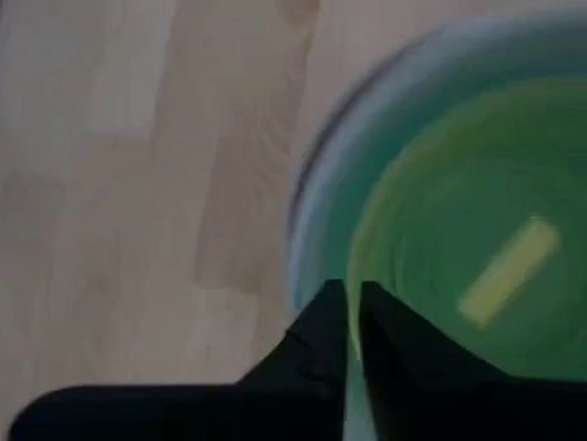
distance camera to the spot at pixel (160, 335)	24cm
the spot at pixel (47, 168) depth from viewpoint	25cm
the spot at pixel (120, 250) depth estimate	24cm
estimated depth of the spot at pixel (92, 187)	25cm
